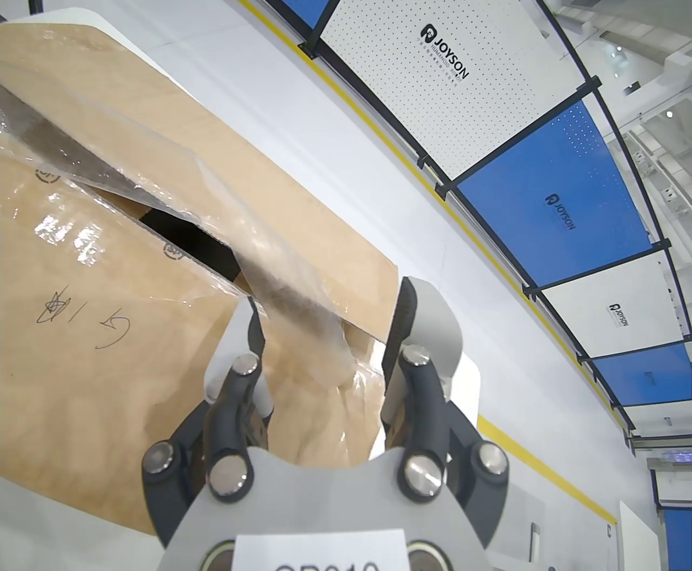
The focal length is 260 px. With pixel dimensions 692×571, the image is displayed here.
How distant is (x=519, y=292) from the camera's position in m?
2.539

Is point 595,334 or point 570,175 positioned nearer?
point 570,175

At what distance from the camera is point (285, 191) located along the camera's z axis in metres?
0.215

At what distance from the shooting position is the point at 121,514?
9.6cm

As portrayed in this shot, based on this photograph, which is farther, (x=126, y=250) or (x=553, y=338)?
(x=553, y=338)

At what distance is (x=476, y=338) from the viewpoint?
1811mm

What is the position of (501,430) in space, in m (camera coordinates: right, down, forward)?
(1.036, 0.949, 1.631)

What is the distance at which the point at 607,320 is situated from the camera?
263.6 centimetres

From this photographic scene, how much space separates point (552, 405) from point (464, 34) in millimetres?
2904

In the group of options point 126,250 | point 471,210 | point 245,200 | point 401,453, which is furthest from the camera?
point 471,210

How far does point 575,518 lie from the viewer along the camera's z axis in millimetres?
1803

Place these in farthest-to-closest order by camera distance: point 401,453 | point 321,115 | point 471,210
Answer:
point 471,210 → point 321,115 → point 401,453

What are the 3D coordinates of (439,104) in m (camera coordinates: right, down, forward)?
(0.743, -1.315, 1.883)

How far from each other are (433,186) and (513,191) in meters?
0.661

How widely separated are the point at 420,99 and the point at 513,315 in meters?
1.952

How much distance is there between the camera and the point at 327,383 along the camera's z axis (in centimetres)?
17.8

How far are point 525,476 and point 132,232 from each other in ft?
7.747

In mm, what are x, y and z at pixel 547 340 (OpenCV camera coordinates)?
(2093, 593, 2565)

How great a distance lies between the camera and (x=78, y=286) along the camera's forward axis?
113mm

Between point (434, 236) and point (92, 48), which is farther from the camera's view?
point (434, 236)

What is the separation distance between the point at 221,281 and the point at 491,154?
245.1cm

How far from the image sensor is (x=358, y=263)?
0.755ft

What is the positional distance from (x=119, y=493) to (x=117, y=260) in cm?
10.1
